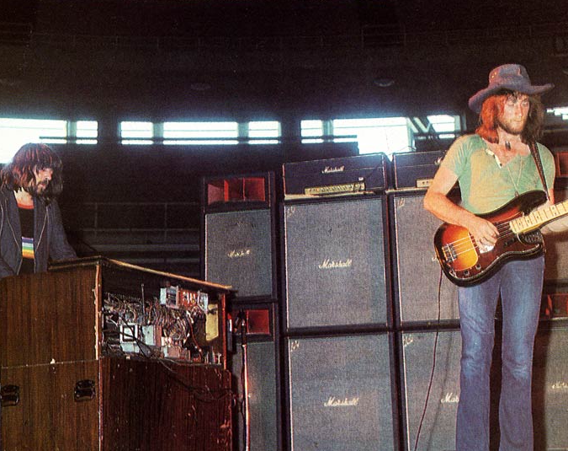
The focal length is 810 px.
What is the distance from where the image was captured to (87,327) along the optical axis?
9.04 feet

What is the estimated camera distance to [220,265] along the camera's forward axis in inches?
169

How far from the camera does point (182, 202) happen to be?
12006mm

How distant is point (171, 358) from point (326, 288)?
114 centimetres

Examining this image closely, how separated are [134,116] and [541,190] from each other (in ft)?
39.4

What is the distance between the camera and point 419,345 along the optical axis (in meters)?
3.86

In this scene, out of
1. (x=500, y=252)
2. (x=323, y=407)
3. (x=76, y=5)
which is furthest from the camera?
(x=76, y=5)

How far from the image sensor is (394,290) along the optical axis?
3939mm

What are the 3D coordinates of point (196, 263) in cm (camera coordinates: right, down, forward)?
(-125, 54, 1168)

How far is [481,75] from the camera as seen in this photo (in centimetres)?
1195

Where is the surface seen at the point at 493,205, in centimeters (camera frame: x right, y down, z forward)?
(75, -7, 288)

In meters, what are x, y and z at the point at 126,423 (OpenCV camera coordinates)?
(-0.53, 0.67, 2.75)

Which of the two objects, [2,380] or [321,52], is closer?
[2,380]

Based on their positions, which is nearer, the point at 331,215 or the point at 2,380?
the point at 2,380

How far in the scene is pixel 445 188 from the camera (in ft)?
9.56

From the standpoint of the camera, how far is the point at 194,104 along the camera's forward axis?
1346 cm

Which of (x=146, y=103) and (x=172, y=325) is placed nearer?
(x=172, y=325)

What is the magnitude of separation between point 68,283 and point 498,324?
2095 millimetres

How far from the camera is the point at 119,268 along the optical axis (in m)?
2.86

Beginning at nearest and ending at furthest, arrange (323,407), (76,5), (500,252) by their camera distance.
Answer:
(500,252) < (323,407) < (76,5)

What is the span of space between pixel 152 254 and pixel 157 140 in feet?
6.75

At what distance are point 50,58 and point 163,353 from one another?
30.3 ft

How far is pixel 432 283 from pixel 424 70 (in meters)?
9.07
